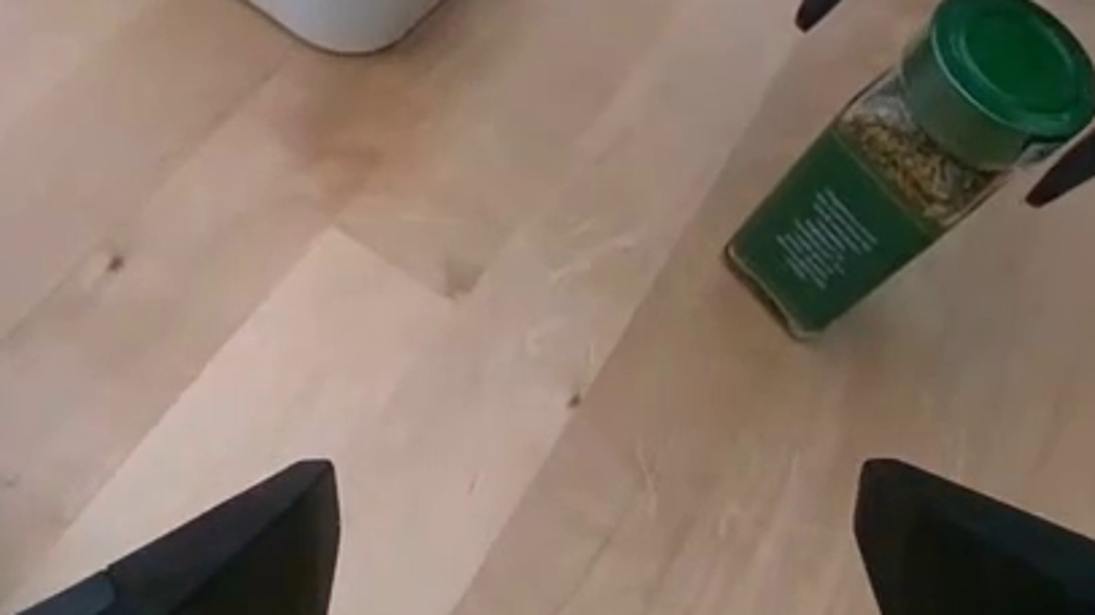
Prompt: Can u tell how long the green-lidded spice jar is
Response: About 10.7 centimeters.

